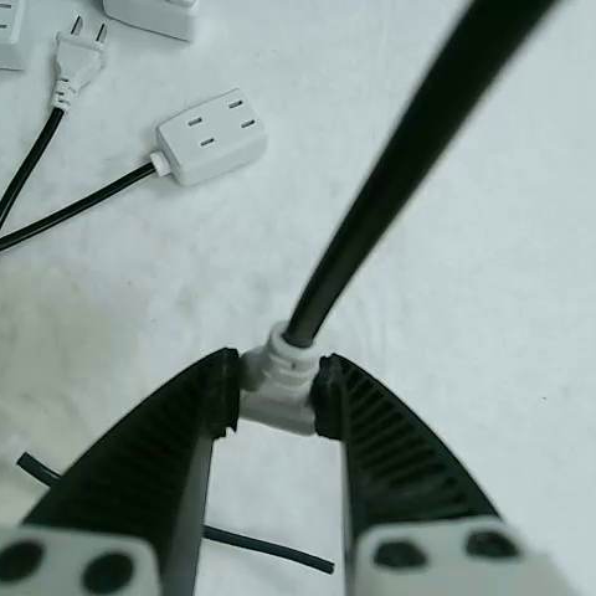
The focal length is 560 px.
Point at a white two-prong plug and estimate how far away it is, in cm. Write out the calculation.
Location: (279, 388)
Opposite edges: (242, 374), (313, 379)
Size in pixels = sqrt((313 - 242)^2 + (379 - 374)^2) = 71 px
Real size ≈ 1.6 cm
Depth = focal length * real size / size in pixels = 560 * 1.6 / 71 = 12.6 cm
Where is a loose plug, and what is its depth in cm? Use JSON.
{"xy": [78, 56], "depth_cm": 27.2}
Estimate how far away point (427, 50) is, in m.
0.32
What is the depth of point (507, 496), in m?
0.25
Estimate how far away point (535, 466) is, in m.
0.26
